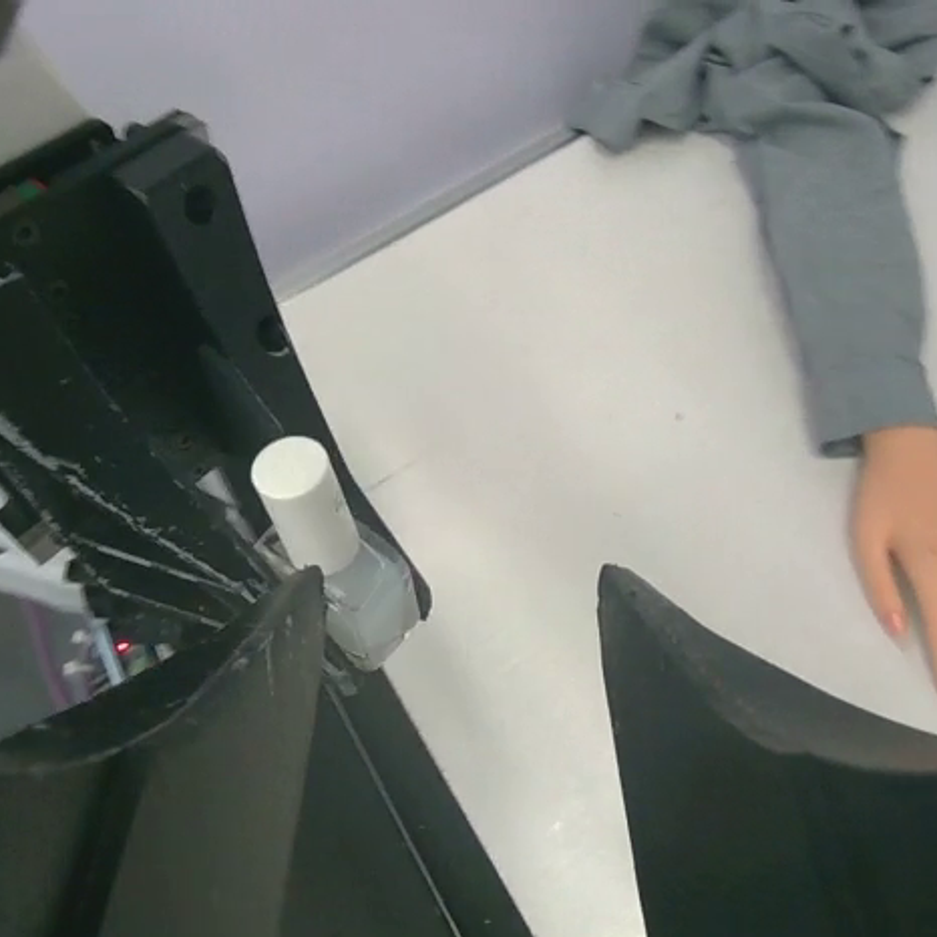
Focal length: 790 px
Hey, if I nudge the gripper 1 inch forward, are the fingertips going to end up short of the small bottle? No.
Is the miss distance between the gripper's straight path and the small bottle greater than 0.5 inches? Yes.
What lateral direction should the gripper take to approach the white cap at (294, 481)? Left.
